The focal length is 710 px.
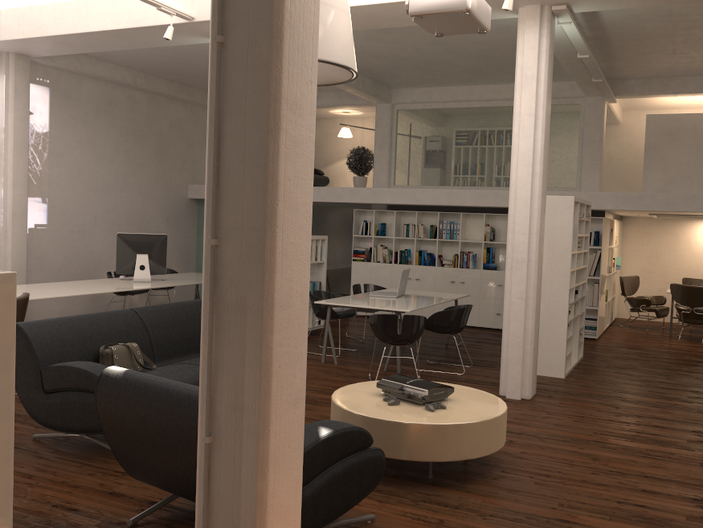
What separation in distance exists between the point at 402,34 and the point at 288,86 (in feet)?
29.6

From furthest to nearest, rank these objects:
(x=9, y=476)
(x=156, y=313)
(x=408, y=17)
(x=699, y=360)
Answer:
(x=699, y=360) > (x=408, y=17) > (x=156, y=313) > (x=9, y=476)

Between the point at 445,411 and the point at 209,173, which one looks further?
the point at 445,411

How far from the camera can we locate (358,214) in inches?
662

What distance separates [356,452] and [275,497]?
1547 mm

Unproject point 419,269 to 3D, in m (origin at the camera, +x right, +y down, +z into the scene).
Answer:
(1.53, 0.13, 15.94)

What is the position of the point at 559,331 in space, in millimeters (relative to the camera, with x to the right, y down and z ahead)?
(3095, 1003, 10549)

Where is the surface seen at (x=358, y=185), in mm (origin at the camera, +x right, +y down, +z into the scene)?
(181, -1958, 17688)

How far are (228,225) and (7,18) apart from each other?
1069cm

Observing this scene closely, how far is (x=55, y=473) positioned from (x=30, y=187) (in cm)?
929

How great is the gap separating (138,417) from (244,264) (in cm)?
179

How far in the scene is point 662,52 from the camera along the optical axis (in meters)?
12.2

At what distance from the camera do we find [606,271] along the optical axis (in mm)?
15299

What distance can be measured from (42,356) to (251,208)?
425 cm

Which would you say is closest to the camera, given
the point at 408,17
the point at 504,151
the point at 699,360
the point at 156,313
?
the point at 156,313

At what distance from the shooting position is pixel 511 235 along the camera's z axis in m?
9.15

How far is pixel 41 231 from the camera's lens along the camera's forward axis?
1416cm

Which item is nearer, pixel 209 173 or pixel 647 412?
pixel 209 173

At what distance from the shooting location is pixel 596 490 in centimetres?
602

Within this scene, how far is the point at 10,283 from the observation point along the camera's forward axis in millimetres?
3036

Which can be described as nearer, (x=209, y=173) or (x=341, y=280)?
(x=209, y=173)

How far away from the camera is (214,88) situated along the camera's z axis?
11.1 ft

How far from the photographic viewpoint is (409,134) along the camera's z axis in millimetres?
16625
